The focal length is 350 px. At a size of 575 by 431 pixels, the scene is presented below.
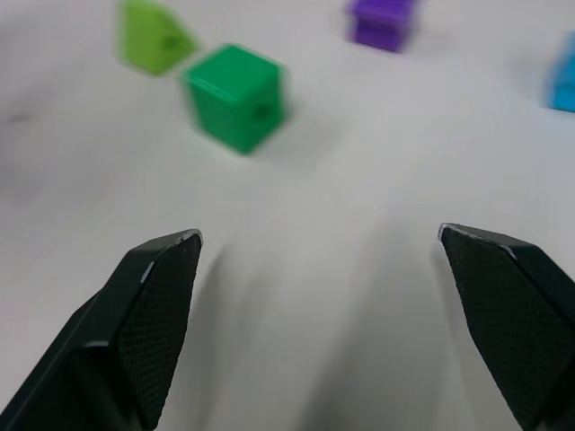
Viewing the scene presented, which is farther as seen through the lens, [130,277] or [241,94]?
[241,94]

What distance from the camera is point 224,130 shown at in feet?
0.456

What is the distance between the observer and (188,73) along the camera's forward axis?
0.435ft

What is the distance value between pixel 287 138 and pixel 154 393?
4.19 inches

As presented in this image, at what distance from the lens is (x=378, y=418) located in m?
0.089

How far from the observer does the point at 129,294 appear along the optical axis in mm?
63

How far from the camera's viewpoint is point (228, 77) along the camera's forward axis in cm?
13.0

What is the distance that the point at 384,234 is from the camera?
0.390 ft

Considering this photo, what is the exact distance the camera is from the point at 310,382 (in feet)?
0.313

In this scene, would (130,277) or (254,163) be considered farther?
(254,163)

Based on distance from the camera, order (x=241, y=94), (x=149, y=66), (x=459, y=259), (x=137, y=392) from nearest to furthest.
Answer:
(x=137, y=392) < (x=459, y=259) < (x=241, y=94) < (x=149, y=66)

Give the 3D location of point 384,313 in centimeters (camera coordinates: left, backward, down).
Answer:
(-2.8, -10.4, 3.0)

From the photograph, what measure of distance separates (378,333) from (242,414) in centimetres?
4.3

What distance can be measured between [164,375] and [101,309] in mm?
23

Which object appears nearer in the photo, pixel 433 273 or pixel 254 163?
pixel 433 273

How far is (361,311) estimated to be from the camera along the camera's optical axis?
0.105 m

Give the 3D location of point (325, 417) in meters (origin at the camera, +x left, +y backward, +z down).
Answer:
(-0.009, -0.091, 0.053)

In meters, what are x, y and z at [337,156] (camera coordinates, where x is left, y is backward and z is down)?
(-0.019, -0.140, -0.022)

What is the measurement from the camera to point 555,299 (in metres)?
0.061

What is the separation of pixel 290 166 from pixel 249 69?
0.129 feet

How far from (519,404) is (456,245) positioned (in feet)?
0.127

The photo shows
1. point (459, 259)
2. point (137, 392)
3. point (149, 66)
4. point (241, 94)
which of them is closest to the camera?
point (137, 392)
